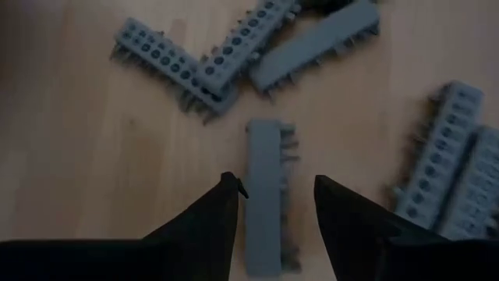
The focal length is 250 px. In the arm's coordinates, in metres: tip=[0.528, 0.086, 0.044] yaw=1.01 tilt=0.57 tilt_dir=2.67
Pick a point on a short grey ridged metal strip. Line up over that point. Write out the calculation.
Short grey ridged metal strip: at (266, 187)
Where the gripper would land: (273, 189)
Offset right in the image: about -0.004 m
Offset up in the image: about 0.001 m
Image right, in the arm's axes = (cos(yaw), sin(yaw)) = (cos(1.01), sin(1.01)) = (0.532, 0.847)
Image up, in the arm's axes = (-sin(yaw), cos(yaw)) = (-0.847, 0.532)
Move = offset right * image right + offset up * image up = -0.004 * (0.532, 0.847) + 0.001 * (-0.847, 0.532) = (-0.003, -0.003) m
New position = tip + move = (0.528, 0.086) + (-0.003, -0.003) = (0.525, 0.083) m
Length of the move = sqrt((-0.003)^2 + (-0.003)^2) = 0.004 m
Lined up before moving (within 0.02 m)? 0.004 < 0.02, so yes
